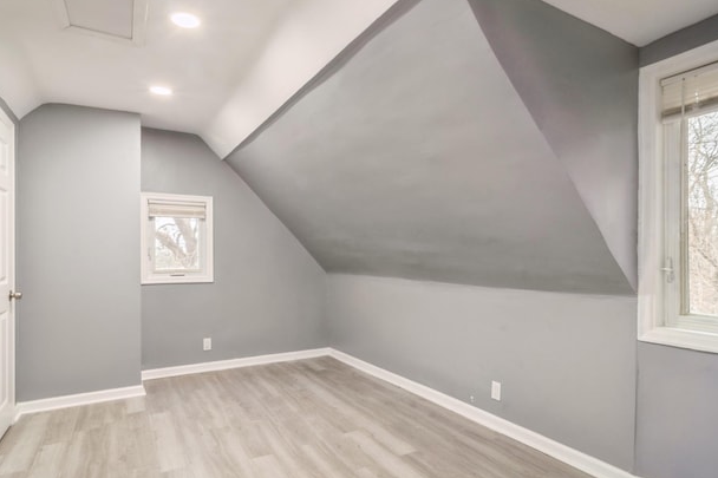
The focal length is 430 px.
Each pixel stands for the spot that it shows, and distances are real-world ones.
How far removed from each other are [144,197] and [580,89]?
3723mm

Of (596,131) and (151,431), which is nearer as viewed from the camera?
(596,131)

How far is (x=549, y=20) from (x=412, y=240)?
1736 millimetres

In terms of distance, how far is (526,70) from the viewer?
176 cm

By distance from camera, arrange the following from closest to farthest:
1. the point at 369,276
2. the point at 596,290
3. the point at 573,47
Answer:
the point at 573,47
the point at 596,290
the point at 369,276

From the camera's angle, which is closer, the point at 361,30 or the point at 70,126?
the point at 361,30

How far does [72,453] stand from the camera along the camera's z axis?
2582mm

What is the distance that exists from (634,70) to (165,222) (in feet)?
13.0

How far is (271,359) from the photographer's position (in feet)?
15.4

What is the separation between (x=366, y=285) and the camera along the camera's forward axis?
4.39 meters

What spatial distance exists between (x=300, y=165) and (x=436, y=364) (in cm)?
191

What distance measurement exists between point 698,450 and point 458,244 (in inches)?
61.5

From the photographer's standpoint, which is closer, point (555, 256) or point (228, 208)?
point (555, 256)

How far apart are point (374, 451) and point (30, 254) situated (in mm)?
2894

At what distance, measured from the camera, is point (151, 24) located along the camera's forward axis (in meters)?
2.22

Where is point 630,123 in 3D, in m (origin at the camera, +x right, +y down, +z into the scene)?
(1.32, -0.56, 2.13)

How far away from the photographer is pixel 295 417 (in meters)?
3.15

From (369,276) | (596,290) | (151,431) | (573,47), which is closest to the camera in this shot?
(573,47)

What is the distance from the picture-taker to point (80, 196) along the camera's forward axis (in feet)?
11.2

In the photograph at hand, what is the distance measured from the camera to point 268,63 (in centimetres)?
258

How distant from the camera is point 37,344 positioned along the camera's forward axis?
3.24 m

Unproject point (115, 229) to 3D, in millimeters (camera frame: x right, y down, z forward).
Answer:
(-1985, -76, 3508)

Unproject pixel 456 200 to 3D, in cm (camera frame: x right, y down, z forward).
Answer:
(56, -23, 253)
